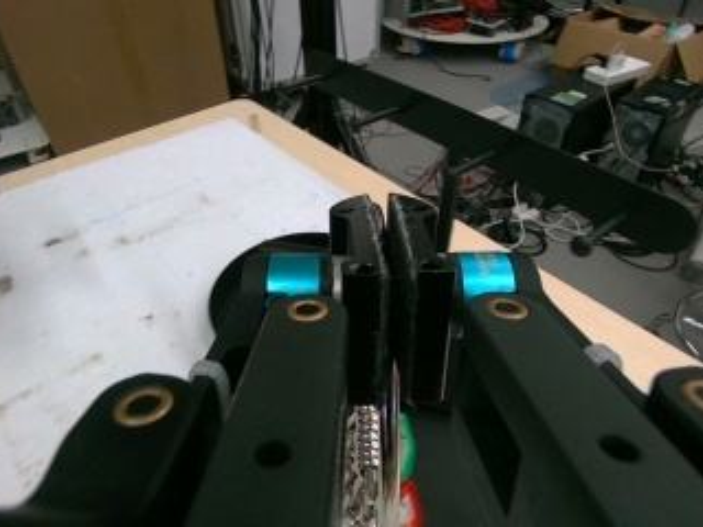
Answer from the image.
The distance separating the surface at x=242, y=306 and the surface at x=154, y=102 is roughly 2024 mm.
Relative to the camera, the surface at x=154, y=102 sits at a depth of 1853 mm.
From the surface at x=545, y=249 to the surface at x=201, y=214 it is 1261 mm.
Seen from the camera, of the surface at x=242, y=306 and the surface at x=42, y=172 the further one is the surface at x=42, y=172.
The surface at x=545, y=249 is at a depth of 1507 mm.
